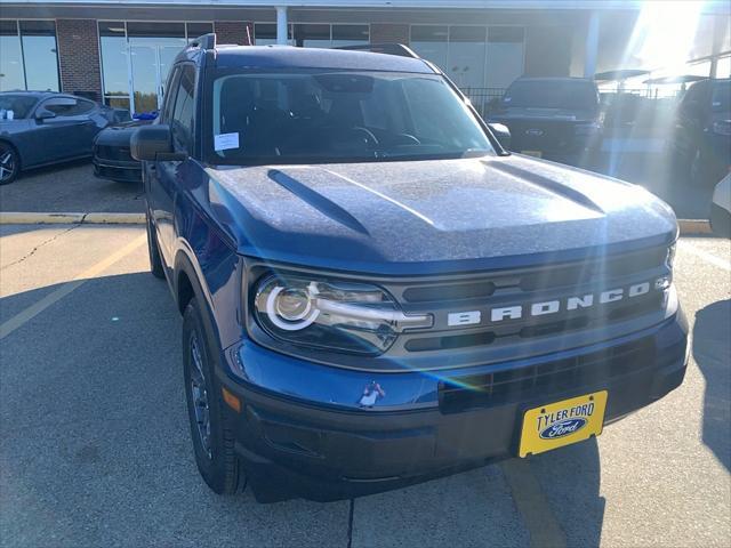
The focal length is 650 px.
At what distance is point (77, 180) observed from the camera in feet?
35.6

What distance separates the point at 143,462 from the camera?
3027 mm

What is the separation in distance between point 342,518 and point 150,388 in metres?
1.62

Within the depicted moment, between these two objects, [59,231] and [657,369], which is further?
[59,231]

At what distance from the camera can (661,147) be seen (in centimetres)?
1396

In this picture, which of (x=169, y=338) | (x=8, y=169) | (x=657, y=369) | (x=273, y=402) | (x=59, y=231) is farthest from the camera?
(x=8, y=169)

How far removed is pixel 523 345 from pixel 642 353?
58 cm

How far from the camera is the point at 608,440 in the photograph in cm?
326

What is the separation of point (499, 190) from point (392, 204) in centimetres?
56

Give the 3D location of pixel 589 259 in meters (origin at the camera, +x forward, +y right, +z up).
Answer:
(2.27, 0.79, 0.05)

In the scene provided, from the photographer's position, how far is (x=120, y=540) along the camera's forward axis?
8.26 feet

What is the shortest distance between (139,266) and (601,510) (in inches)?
194

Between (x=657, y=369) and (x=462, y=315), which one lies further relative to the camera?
(x=657, y=369)

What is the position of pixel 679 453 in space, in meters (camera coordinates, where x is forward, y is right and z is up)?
(3.12, 1.51, -0.87)

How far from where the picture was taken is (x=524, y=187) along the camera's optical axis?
2.77 m

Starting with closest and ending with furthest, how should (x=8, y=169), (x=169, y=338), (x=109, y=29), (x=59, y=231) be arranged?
(x=169, y=338), (x=59, y=231), (x=8, y=169), (x=109, y=29)

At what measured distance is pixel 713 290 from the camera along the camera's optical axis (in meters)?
5.59

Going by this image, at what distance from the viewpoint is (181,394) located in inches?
145

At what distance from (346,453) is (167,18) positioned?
17.8 m

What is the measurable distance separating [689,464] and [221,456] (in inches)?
84.7

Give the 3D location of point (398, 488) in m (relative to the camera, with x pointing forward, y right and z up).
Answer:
(2.20, 0.11, -0.73)

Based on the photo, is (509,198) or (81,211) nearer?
(509,198)

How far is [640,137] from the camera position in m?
14.8
